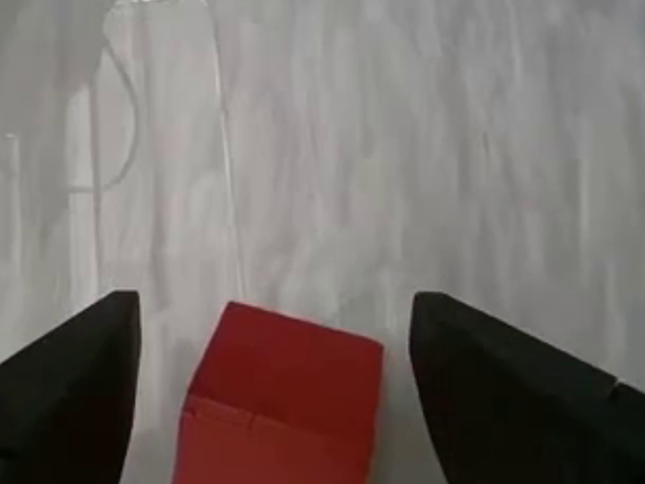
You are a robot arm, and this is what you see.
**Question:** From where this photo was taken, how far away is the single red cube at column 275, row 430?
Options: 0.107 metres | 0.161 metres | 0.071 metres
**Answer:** 0.107 metres

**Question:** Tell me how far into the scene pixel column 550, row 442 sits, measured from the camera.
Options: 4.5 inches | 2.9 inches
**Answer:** 2.9 inches

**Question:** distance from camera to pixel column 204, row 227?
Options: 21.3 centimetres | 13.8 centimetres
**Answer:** 13.8 centimetres

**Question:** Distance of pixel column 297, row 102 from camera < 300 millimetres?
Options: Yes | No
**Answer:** Yes

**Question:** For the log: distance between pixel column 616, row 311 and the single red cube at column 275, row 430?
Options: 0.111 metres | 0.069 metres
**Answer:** 0.069 metres

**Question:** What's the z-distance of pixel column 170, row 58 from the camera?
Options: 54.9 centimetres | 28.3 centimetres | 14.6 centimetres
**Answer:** 14.6 centimetres

